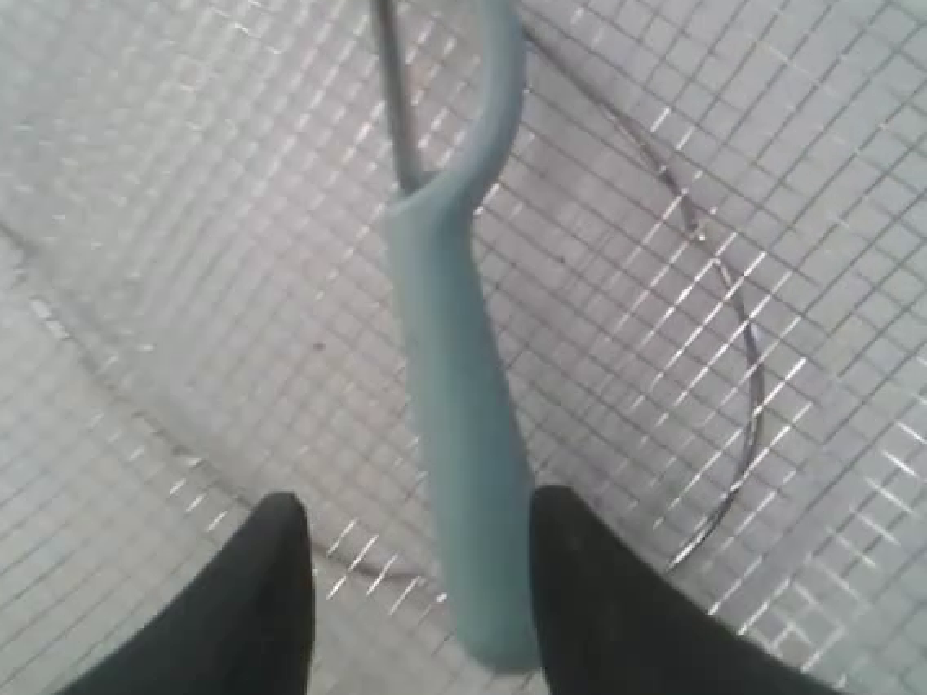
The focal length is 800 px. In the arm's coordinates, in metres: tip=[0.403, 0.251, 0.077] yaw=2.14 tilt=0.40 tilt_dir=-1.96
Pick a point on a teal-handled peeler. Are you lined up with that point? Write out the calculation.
Teal-handled peeler: at (456, 380)
Spot straight below the gripper: (445, 527)
Gap right in the picture ~ 0.001 m
Gap up in the picture ~ 0.026 m
Picture right, in the arm's axes = (cos(yaw), sin(yaw)) = (cos(2.14), sin(2.14)) = (-0.539, 0.842)
Picture up, in the arm's axes = (-sin(yaw), cos(yaw)) = (-0.842, -0.539)
Move = gap right * picture right + gap up * picture up = 0.001 * (-0.539, 0.842) + 0.026 * (-0.842, -0.539) = (-0.022, -0.013) m
Target = tip + move = (0.403, 0.251) + (-0.022, -0.013) = (0.381, 0.238) m
Length of the move = sqrt((-0.022)**2 + (-0.013)**2) = 0.026 m
Lined up (within 0.02 m)? 0.026 >= 0.02, so no
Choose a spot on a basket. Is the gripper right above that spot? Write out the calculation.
Basket: at (129, 235)
Spot straight below the gripper: (445, 527)
Gap right in the picture ~ -0.085 m
Gap up in the picture ~ 0.057 m
Picture right, in the arm's axes = (cos(yaw), sin(yaw)) = (cos(2.14), sin(2.14)) = (-0.539, 0.842)
Picture up, in the arm's axes = (-sin(yaw), cos(yaw)) = (-0.842, -0.539)
Move = gap right * picture right + gap up * picture up = -0.085 * (-0.539, 0.842) + 0.057 * (-0.842, -0.539) = (-0.002, -0.102) m
Target = tip + move = (0.403, 0.251) + (-0.002, -0.102) = (0.401, 0.149) m
Length of the move = sqrt((-0.002)**2 + (-0.102)**2) = 0.102 m
Lined up (within 0.02 m)? 0.102 >= 0.02, so no
